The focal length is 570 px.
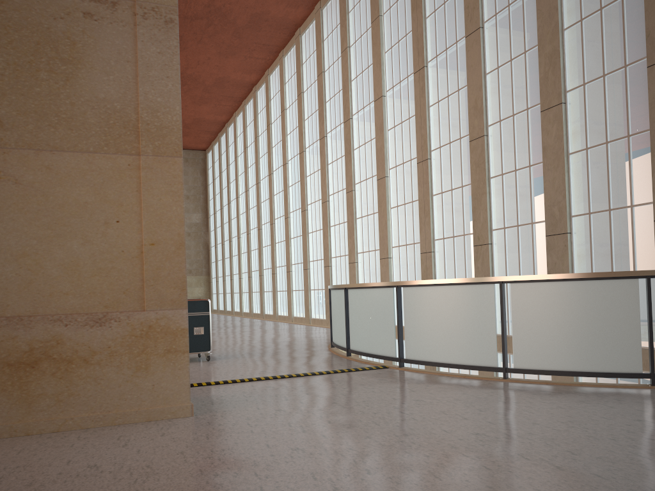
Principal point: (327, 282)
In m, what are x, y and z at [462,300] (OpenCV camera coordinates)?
(2.44, 0.33, 10.20)

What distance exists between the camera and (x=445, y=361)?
10.5 meters

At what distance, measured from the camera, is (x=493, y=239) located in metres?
18.2

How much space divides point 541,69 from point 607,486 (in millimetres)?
14148

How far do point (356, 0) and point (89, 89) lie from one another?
896 inches

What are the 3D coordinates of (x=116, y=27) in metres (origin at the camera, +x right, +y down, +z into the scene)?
(-2.79, -3.37, 7.46)

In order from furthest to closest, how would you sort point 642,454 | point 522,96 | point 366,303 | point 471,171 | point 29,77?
point 471,171, point 522,96, point 366,303, point 29,77, point 642,454

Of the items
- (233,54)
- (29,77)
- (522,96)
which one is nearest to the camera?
(29,77)

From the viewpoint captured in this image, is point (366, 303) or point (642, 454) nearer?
point (642, 454)

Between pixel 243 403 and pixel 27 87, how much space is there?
5.09 metres

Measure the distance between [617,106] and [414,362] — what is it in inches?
330

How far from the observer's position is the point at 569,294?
9034 millimetres

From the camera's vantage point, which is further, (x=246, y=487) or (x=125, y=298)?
(x=125, y=298)

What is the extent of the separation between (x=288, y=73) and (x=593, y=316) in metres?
31.3

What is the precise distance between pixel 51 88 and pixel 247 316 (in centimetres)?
4055

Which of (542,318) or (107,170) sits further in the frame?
(542,318)

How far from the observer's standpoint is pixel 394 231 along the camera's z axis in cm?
2410

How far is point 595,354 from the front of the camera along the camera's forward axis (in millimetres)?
8858

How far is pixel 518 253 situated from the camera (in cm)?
1708

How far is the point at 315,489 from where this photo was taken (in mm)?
4670

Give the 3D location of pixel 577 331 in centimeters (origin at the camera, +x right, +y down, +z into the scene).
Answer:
(397, 78, 899)

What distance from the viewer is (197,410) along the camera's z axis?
8.06m

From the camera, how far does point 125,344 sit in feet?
24.2
